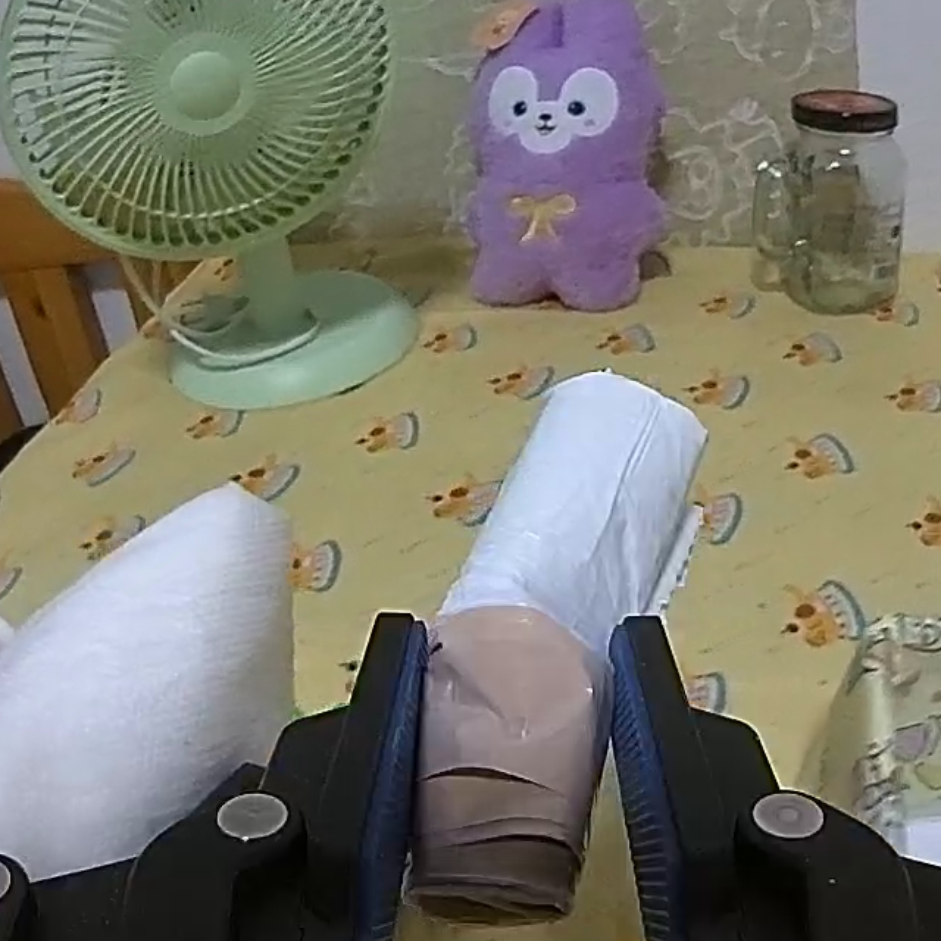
From this photo, how wide is the plastic-wrapped roll at (582, 538)? Tell me briefly.
=> Around 0.9 inches across.
Which object has the greater depth, the plastic-wrapped roll at (582, 538) or the purple plush at (566, 213)? Tell me briefly.
=> Probably the purple plush.
